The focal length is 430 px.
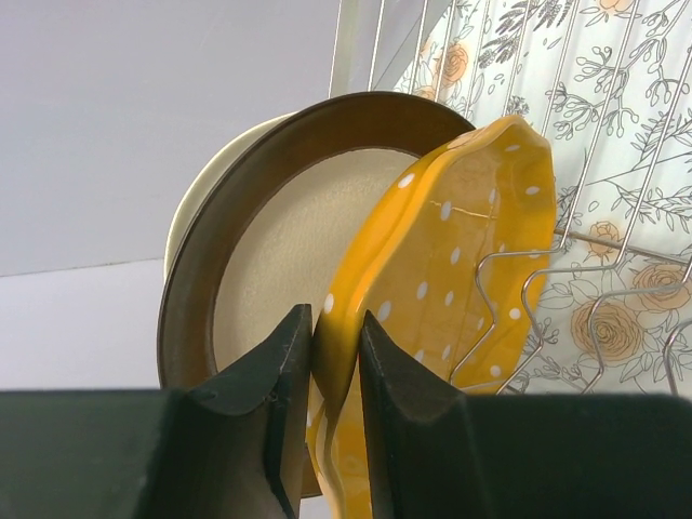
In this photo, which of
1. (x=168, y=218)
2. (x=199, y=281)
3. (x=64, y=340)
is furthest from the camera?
(x=168, y=218)

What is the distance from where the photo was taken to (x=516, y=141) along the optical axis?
0.20m

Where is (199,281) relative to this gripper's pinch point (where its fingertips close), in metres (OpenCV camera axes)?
(-0.056, -0.010, 0.027)

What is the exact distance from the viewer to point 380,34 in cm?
33.0

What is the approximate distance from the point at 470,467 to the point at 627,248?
26.4cm

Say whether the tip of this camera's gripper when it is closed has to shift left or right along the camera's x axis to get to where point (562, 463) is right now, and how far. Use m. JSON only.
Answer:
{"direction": "right", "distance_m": 0.018}

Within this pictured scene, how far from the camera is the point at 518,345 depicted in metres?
0.26

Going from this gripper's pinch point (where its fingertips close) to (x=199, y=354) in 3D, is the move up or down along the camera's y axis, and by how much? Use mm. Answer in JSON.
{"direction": "down", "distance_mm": 22}

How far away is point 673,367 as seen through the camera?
0.23m

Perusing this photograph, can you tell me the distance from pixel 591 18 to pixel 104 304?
0.45 meters

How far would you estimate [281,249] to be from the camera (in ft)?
0.67

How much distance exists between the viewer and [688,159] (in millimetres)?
216

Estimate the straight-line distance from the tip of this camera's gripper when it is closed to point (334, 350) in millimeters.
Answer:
23

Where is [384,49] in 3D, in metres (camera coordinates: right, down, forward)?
(0.038, -0.175, 0.344)

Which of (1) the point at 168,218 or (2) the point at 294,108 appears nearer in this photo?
(2) the point at 294,108

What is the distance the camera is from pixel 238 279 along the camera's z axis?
193 millimetres

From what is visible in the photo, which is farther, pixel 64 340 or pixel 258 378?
pixel 64 340

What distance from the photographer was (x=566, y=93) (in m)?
0.26

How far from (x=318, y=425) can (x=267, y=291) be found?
0.09 meters

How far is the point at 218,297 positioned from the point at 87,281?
0.976 ft

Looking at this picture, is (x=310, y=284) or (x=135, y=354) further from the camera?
(x=135, y=354)

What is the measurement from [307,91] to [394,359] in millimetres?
322

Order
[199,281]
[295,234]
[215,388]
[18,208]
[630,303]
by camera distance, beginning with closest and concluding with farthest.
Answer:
1. [215,388]
2. [199,281]
3. [295,234]
4. [630,303]
5. [18,208]

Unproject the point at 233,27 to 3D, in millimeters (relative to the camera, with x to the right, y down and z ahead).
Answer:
(-72, -162, 289)

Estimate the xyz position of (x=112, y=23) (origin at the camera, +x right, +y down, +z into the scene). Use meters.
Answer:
(-0.135, -0.145, 0.252)

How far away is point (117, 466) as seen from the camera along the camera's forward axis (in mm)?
30

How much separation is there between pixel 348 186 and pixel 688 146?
0.18 m
